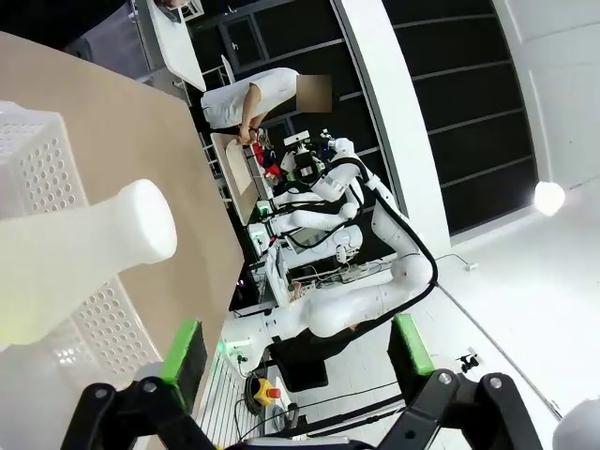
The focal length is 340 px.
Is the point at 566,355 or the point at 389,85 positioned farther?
the point at 389,85

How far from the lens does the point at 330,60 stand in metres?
4.29

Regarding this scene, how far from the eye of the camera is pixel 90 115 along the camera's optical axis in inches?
16.95

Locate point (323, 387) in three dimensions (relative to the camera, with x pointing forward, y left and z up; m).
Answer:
(3.376, -0.284, -1.668)

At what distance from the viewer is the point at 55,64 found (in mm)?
346

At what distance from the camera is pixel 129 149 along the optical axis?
549 millimetres

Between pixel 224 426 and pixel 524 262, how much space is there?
4591mm

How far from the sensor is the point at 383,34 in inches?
158.17

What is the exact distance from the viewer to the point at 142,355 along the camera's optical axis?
30.5 centimetres

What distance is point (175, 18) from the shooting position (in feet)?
3.80

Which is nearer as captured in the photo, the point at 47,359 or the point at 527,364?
the point at 47,359

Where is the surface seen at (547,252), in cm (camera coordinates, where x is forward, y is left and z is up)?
(389.7, -355.1, -29.7)

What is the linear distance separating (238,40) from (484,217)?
4751 millimetres

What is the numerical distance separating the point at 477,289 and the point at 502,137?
263.8 cm

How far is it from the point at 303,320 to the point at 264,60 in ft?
13.67

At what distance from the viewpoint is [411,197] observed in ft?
15.35

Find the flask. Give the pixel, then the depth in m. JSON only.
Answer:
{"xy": [89, 246], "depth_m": 0.168}

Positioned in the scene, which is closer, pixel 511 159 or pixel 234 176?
pixel 234 176
